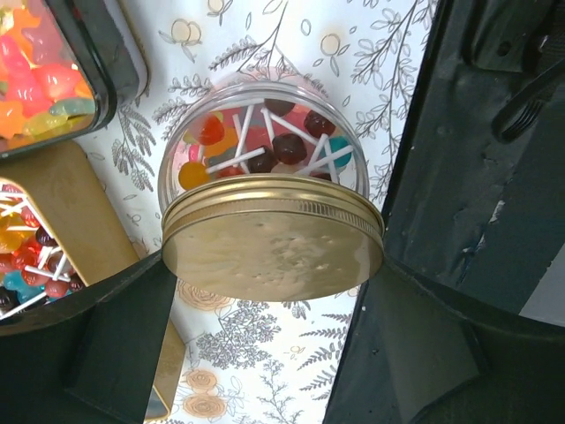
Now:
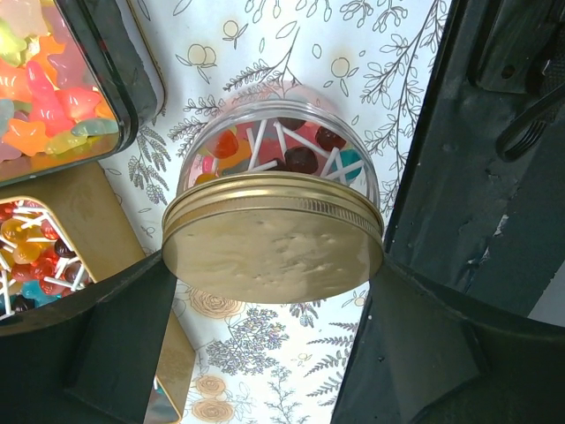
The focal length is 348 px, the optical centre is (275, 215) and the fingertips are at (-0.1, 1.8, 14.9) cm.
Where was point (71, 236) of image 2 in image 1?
[52, 224]
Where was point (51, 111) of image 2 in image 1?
[29, 91]
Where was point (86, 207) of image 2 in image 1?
[68, 192]
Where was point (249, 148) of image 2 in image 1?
[236, 136]
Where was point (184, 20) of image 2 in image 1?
out of view
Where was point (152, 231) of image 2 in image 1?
[138, 219]
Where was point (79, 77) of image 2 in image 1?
[56, 53]
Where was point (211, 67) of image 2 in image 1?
[196, 45]
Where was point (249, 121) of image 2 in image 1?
[235, 107]
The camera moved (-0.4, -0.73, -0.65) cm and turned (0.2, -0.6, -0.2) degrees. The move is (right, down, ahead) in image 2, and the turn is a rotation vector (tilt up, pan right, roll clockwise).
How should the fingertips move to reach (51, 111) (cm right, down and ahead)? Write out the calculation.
Match in image 1: (29, 91)
Lens distortion: small
Corrected for the turn = (29, 91) rotated by (-0.2, 0.6, 0.2) degrees = (35, 92)
Parallax in y = 92 − 111 = -19 px
Pixels from centre = 92 − 215 = -123 px
Depth = (focal length × move down − pixels from centre × move ahead) / parallax = (348 × (-0.73) − (-123) × (-0.65)) / (-19) = (-254.04 − 79.95) / (-19) = -333.99 / (-19) = 17.6 cm
Right of the camera ≈ -11.5 cm
Down from the camera ≈ -5.3 cm
From the fingertips = (right, down, depth) − fingertips = (-11.5, -5.3, 17.6) − (-0.1, 1.8, 14.9) = (-11.4, -7.1, 2.7) cm
If I closed now, would that point be between the fingertips? no
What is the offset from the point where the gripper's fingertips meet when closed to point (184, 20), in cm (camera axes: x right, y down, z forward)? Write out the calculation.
Match in image 1: out of view, so can't triangulate
Estimated depth ≈ 15.9 cm
Right of the camera = (x − centre x) × depth / focal length = (184 − 275) × 15.9 / 348 = -4.2 cm
Down from the camera = (y − centre y) × depth / focal length = (20 − 215) × 15.9 / 348 = -8.9 cm
From the fingertips = (right, down, depth) − fingertips = (-4.2, -8.9, 15.9) − (-0.1, 1.8, 14.9) = (-4.1, -10.7, 1.0) cm
If I closed now, would that point be between the fingertips? no
